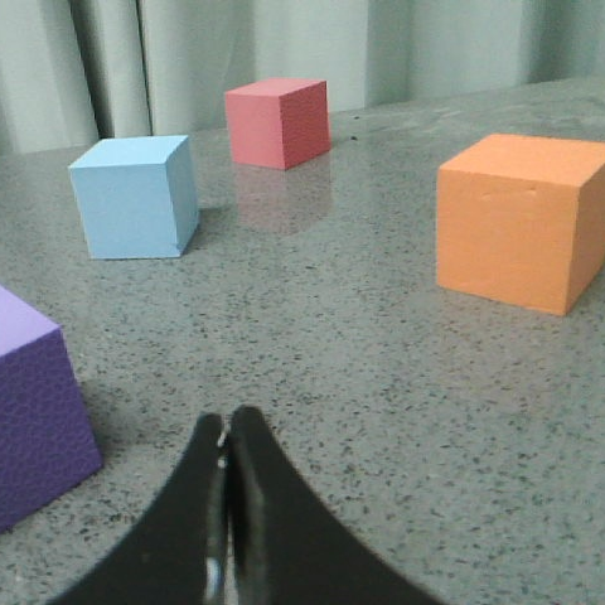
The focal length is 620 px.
<question>Suppose this photo were printed on window glass so it reads correctly from indoors. Seen from outdoors, is the orange cube at (x=523, y=201) to the right or left of the pebbly-textured sky-blue foam cube at (x=134, y=183)?</question>
<answer>Left.</answer>
<question>If the pebbly-textured sky-blue foam cube at (x=134, y=183) should be pushed away from the orange cube at (x=523, y=201), do the fingers go on its right or left side in the camera image?</question>
<answer>Right.</answer>
